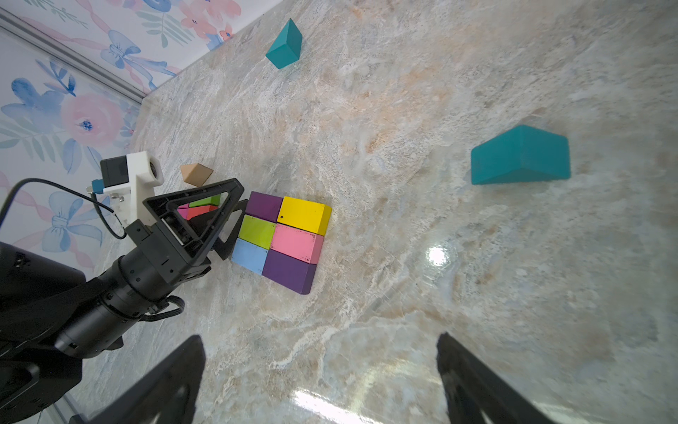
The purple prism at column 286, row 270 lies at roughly 10 in from the camera.
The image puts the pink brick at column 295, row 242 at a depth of 10 in.
